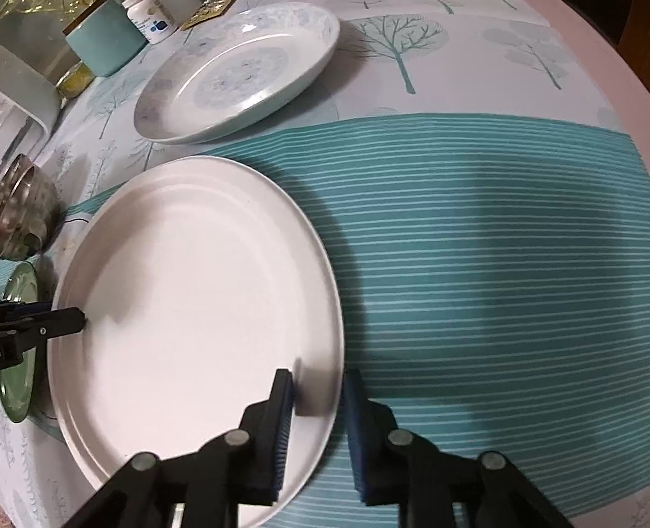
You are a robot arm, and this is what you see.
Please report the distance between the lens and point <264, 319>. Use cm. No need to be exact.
~14cm
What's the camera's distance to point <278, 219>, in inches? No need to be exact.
~6in
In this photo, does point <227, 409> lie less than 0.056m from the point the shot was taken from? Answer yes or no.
No
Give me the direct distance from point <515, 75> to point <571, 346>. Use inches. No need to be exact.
~7in
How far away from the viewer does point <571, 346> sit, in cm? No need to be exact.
~11cm
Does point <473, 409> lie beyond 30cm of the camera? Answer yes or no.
No
